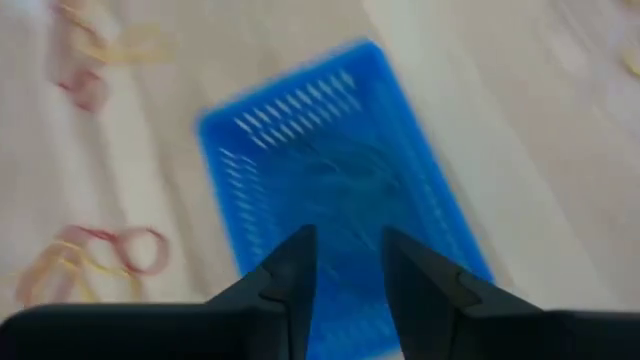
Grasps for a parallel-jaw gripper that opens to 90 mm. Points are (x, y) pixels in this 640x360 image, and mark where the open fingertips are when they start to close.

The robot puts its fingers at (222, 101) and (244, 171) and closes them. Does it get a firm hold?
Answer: No

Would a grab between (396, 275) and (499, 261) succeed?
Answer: No

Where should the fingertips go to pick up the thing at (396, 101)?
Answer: [[250, 282], [289, 240]]

